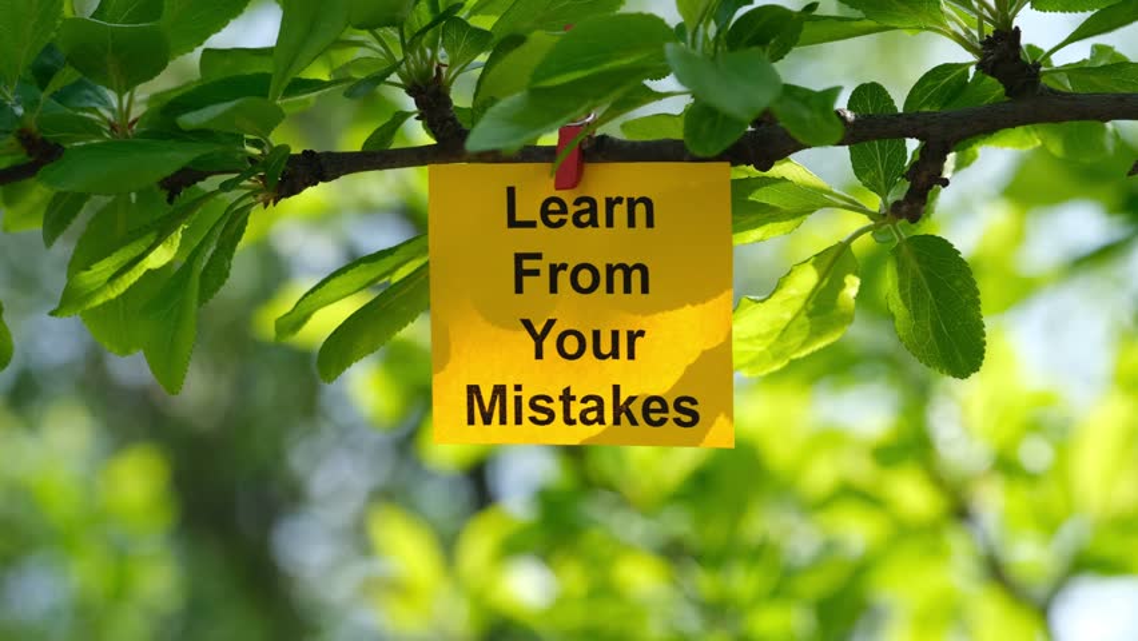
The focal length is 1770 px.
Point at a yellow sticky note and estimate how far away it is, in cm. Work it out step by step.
Location: (581, 305)
Opposite edges: (432, 291), (728, 318)
Size in pixels = √((728 - 432)² + (318 - 291)²) = 297 px
True size ≈ 7.5 cm
Distance from the camera = focal length · true size / size in pixels = 1770 · 7.5 / 297 = 44.7 cm
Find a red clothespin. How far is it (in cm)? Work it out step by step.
Location: (575, 156)
Opposite edges: (568, 188), (572, 26)
Size in pixels = √((572 - 568)² + (188 - 26)²) = 162 px
True size ≈ 4.0 cm
Distance from the camera = focal length · true size / size in pixels = 1770 · 4.0 / 162 = 43.7 cm
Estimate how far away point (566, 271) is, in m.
0.446
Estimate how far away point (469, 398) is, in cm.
45.3
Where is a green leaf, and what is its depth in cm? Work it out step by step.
Location: (119, 164)
Opposite edges: (39, 176), (215, 148)
Size in pixels = √((215 - 39)² + (176 - 148)²) = 178 px
True size ≈ 4.1 cm
Distance from the camera = focal length · true size / size in pixels = 1770 · 4.1 / 178 = 40.8 cm
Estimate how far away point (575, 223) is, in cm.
44.2
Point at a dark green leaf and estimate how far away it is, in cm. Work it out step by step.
Location: (176, 318)
Opposite edges: (159, 382), (218, 221)
Size in pixels = √((218 - 159)² + (382 - 221)²) = 171 px
True size ≈ 4.3 cm
Distance from the camera = focal length · true size / size in pixels = 1770 · 4.3 / 171 = 44.5 cm
